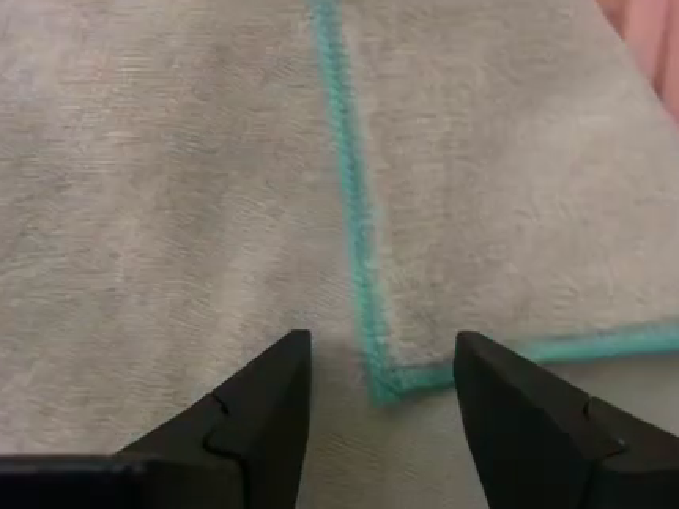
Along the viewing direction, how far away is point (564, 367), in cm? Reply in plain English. Measured from the camera, point (564, 367) is 12.6 cm away.
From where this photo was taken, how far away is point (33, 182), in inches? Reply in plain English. From the viewpoint of this photo, point (33, 182) is 4.5 in away.
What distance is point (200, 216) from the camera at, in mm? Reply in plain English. The z-distance from the camera to point (200, 216) is 119 mm.
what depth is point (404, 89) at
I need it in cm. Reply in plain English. Point (404, 89) is at a depth of 12.2 cm.
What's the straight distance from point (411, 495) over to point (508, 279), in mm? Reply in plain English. In the real scene, point (411, 495) and point (508, 279) are separated by 59 mm, point to point.
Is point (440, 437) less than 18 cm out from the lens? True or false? true
